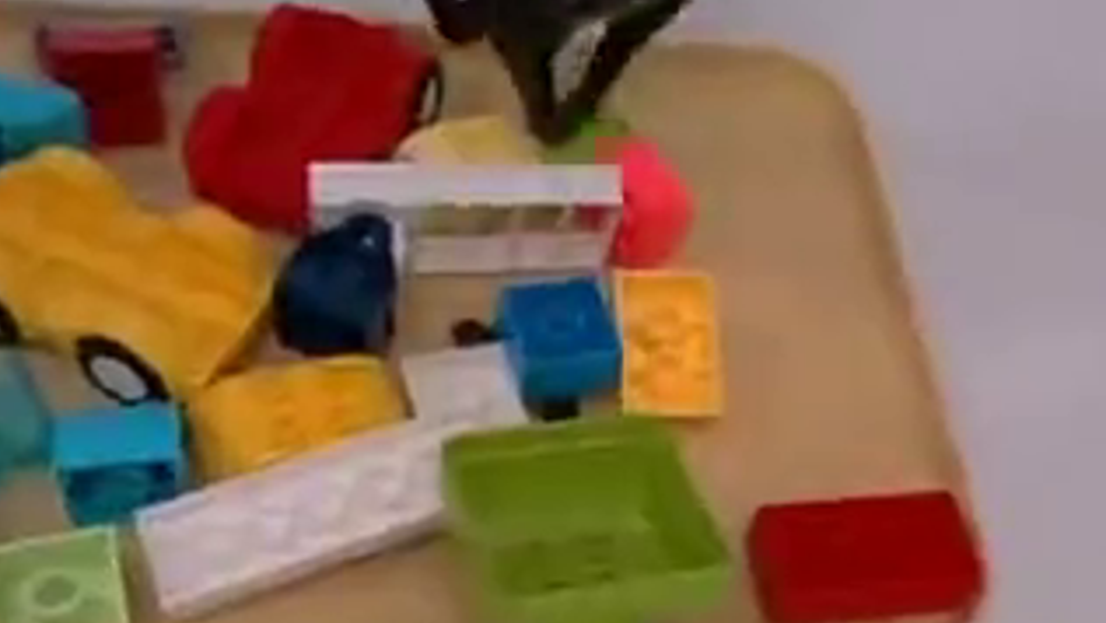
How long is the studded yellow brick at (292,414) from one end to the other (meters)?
0.058 metres

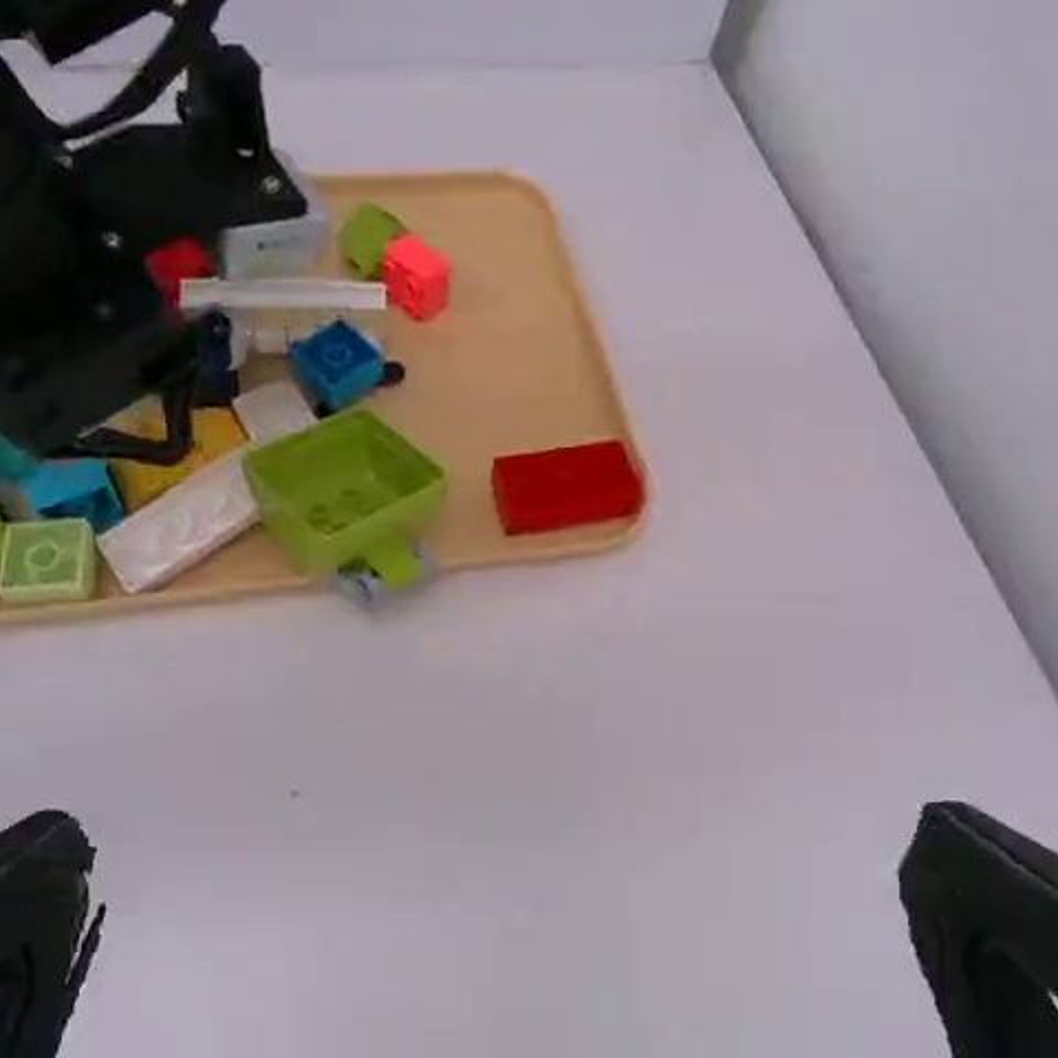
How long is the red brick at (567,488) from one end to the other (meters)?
0.070 metres

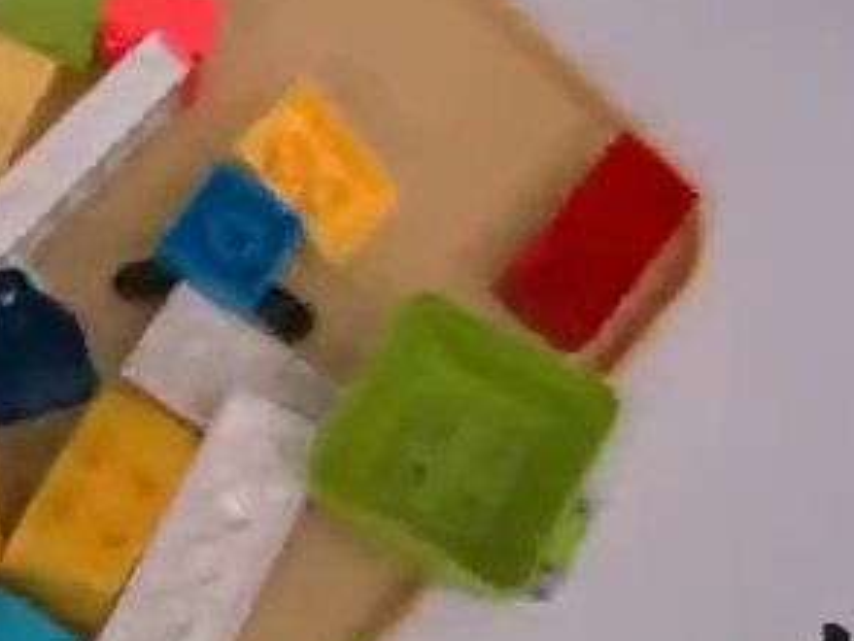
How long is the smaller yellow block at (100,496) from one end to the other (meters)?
0.059 metres

